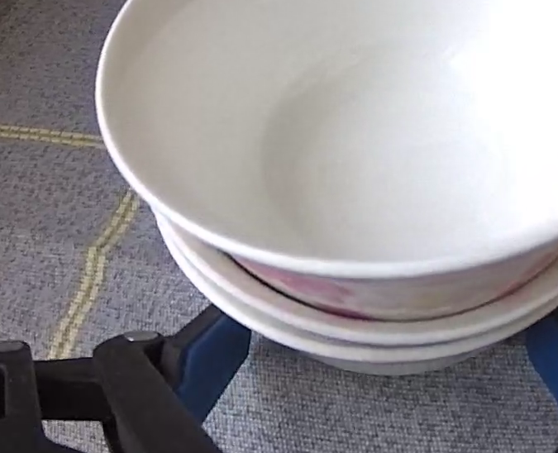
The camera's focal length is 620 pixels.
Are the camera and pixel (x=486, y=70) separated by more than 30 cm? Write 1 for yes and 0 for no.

0

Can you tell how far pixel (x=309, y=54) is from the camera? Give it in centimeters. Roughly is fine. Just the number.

15

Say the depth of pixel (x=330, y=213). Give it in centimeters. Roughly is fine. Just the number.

14

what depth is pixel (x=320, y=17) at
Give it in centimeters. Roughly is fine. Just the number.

15

